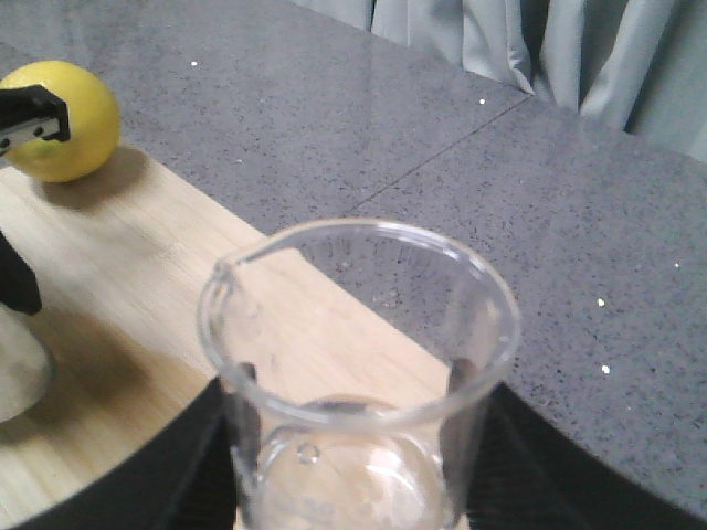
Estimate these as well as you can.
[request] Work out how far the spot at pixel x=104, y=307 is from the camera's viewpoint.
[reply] It's roughly 10.1 inches from the lens.
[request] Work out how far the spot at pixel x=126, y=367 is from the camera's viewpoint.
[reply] It's roughly 9.1 inches from the lens.
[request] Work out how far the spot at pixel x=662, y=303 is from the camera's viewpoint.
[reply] It's roughly 12.2 inches from the lens.
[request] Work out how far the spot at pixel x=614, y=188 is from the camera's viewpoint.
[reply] It's roughly 15.7 inches from the lens.
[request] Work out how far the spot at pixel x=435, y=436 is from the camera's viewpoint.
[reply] It's roughly 2.8 inches from the lens.
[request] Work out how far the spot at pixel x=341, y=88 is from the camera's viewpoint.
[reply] It's roughly 19.3 inches from the lens.
